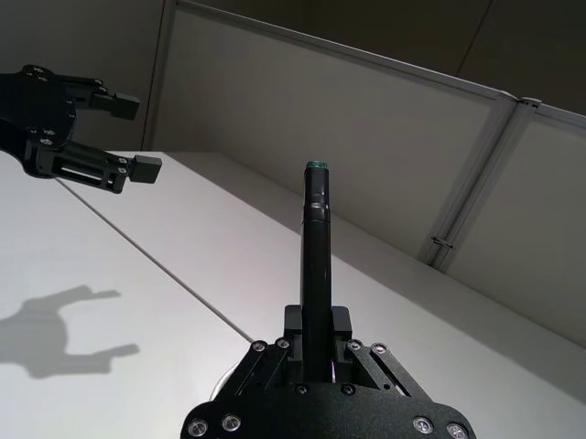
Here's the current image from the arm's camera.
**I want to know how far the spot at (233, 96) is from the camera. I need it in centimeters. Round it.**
Estimated at 100 centimeters.

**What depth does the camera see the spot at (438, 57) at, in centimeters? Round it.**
Looks like 202 centimeters.

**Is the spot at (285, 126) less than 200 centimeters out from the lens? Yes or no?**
yes

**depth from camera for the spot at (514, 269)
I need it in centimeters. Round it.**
Looks like 72 centimeters.

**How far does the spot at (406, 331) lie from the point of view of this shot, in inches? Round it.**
Depth: 21 inches.

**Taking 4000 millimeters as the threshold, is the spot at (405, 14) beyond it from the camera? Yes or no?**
no

